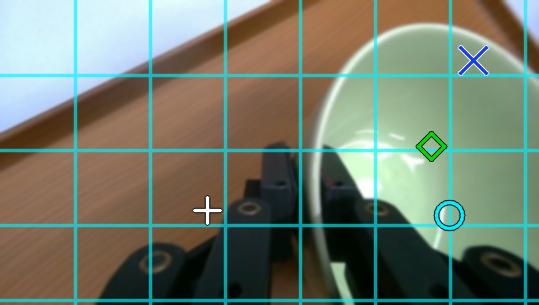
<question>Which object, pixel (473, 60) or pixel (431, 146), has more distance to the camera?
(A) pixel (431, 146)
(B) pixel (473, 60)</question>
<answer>(A) pixel (431, 146)</answer>
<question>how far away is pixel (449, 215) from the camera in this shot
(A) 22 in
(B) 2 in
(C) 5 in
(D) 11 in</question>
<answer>(C) 5 in</answer>
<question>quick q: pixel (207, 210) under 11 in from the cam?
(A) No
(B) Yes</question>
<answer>(B) Yes</answer>
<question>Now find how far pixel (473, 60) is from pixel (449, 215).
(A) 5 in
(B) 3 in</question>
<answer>(B) 3 in</answer>
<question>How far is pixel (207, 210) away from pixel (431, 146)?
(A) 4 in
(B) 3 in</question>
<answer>(A) 4 in</answer>
